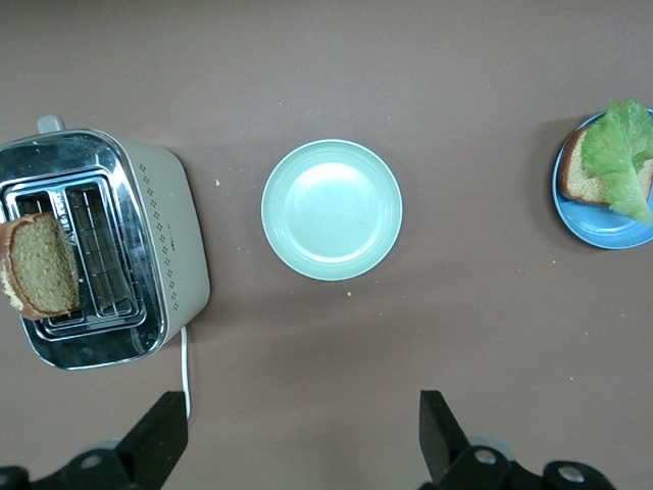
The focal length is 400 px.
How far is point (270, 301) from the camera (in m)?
0.603
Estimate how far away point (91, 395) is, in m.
0.622
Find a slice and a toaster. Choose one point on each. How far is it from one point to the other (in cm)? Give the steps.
Slice: pixel (39, 276), depth ≈ 38.8 cm
Toaster: pixel (116, 193), depth ≈ 39.7 cm
Gap across the image ≈ 11.0 cm
Depth gap = 39.7 − 38.8 = 0.9 cm
Distance = √(gap across the image² + depth gap²) = √(11.0² + 0.9²) = 11.0 cm
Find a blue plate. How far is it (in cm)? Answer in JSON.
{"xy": [597, 225], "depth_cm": 57.6}
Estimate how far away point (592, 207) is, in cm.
57.1
